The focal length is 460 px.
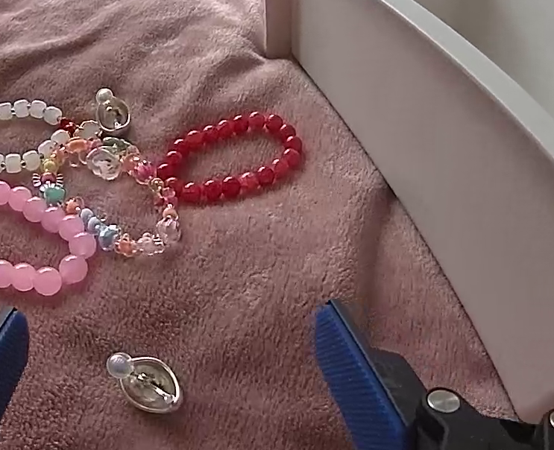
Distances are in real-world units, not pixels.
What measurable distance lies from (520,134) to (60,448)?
182 millimetres

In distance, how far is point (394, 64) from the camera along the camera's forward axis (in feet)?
0.625

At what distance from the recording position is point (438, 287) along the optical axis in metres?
0.200

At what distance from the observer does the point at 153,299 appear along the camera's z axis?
17.6cm

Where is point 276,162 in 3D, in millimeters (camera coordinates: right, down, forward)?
(0, -32, 235)

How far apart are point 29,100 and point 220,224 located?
14.6cm

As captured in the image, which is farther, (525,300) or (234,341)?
(234,341)

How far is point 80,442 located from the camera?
13.7 cm

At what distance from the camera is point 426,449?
0.074m

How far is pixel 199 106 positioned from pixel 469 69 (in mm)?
162

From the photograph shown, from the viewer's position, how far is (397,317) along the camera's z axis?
0.192 metres

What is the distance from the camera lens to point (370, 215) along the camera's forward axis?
0.222 meters

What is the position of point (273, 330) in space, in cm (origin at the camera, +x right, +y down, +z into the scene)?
(0.0, 4.1, 17.6)

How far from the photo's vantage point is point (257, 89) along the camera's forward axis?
27.1cm

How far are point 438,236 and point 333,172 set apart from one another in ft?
0.214

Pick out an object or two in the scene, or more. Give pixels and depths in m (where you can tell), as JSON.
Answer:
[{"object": "white bin", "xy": [525, 147], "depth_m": 0.127}, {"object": "white bead bracelet", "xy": [4, 134]}, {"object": "multicoloured bracelet", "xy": [113, 206]}, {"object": "pink bead bracelet", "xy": [13, 237]}, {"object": "silver clip", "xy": [148, 380], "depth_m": 0.153}, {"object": "red bead bracelet", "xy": [229, 156]}]

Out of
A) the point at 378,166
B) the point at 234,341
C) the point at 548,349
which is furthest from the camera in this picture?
the point at 378,166

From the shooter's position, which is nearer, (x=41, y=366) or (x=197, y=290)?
(x=41, y=366)
